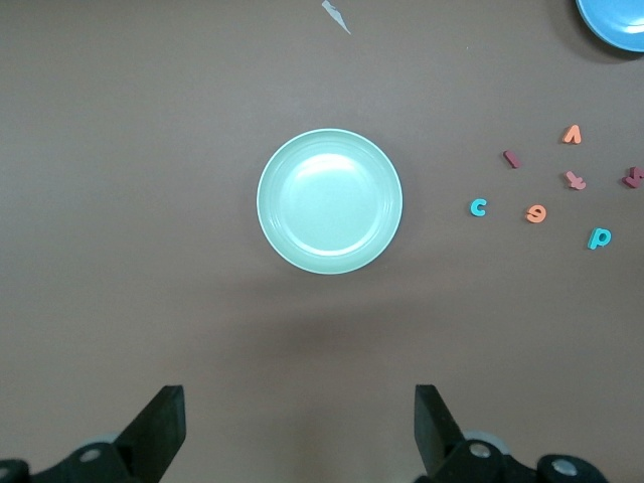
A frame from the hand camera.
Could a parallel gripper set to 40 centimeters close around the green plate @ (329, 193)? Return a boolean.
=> true
